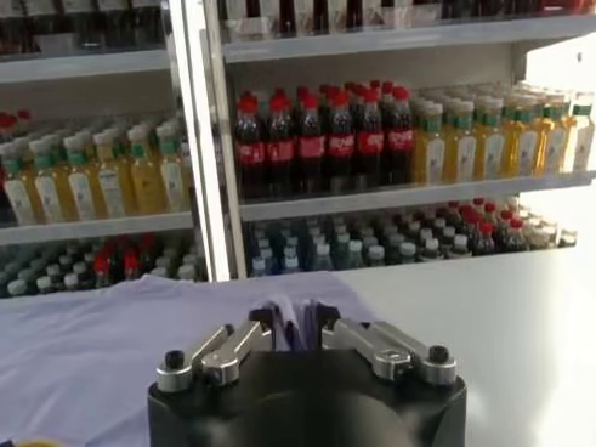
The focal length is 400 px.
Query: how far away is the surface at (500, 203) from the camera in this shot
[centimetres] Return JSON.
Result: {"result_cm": 118.3}
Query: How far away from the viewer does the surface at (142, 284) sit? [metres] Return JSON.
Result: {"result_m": 0.433}
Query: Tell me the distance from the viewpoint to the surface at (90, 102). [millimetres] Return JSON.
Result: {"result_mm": 1171}
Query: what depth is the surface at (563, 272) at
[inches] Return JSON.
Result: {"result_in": 16.4}
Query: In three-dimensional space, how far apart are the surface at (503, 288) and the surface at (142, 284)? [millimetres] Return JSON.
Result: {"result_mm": 371}
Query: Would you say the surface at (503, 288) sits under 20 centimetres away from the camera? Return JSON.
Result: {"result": false}
